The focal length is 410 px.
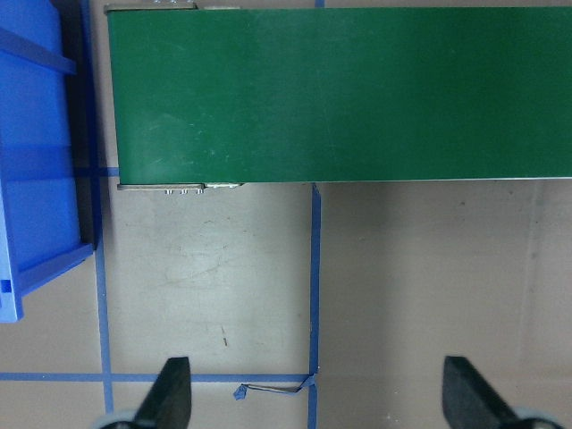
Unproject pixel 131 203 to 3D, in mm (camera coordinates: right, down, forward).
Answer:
(-170, -14, 451)

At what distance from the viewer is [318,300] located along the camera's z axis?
0.470 m

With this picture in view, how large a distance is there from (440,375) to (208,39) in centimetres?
43.9

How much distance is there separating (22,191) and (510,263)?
494 millimetres

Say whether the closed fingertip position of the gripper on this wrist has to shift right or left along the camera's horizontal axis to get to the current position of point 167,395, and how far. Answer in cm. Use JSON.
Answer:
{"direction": "left", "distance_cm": 4.7}

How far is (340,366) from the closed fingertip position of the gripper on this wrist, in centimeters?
34.7

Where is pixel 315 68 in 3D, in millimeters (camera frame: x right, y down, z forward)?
(24, -131, 367)

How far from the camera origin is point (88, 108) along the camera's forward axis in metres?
0.436

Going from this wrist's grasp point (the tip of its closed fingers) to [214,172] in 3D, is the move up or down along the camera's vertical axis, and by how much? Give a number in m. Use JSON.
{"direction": "up", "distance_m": 0.098}

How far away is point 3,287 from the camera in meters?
0.319

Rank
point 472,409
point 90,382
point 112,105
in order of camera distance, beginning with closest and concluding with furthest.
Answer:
point 472,409 → point 112,105 → point 90,382

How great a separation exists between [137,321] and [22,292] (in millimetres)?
156

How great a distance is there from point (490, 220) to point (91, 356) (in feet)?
1.564

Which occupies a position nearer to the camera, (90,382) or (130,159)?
(130,159)

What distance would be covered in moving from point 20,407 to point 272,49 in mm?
495

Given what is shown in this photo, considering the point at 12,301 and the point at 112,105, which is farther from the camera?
the point at 112,105

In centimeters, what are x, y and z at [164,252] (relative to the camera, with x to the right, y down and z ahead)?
(-13.8, 4.0, 46.0)

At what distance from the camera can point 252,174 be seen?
37.8 centimetres

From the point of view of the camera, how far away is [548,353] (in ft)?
1.584

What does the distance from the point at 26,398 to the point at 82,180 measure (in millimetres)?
270

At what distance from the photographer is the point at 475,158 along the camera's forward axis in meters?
0.379

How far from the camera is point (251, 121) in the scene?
372mm

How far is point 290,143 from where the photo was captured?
0.375 m

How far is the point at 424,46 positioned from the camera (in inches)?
14.39

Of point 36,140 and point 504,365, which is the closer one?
point 36,140

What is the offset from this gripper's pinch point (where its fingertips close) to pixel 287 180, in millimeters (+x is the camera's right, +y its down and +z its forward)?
(-13, -90, 219)

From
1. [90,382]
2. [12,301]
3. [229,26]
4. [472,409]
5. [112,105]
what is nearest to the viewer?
[472,409]
